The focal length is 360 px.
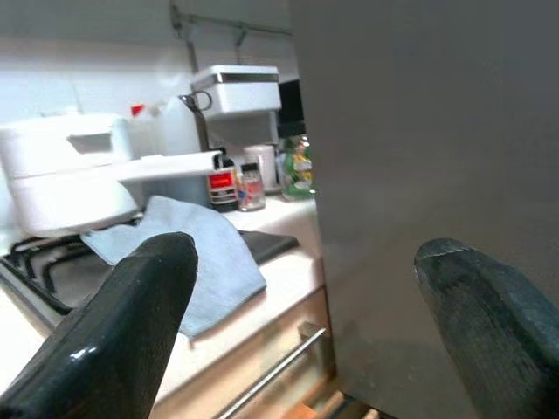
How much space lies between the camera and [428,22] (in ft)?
0.769

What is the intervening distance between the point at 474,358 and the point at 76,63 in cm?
95.6

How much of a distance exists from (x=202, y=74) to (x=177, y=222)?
16.55 inches

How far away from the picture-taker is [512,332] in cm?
6.3

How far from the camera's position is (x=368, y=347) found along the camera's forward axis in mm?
381

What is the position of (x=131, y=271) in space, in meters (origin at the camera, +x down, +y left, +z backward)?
(0.013, 0.030, -0.072)

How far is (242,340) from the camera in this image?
0.357m

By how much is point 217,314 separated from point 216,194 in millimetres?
455

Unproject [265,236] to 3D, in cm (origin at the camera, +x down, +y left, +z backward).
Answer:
(3.8, 2.3, -49.7)

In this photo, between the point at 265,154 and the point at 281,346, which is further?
the point at 265,154

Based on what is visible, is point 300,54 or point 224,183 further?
point 224,183

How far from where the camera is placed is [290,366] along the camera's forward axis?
0.394 metres

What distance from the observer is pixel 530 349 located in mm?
60

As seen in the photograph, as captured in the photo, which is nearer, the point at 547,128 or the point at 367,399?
the point at 547,128

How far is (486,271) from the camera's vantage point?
7.5 centimetres

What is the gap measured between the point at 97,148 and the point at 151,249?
560 millimetres

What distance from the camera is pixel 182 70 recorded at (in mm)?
930

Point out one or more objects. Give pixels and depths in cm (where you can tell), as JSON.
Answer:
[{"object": "grey cloth", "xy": [202, 253]}, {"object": "white pot", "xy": [71, 167], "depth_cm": 53.4}]
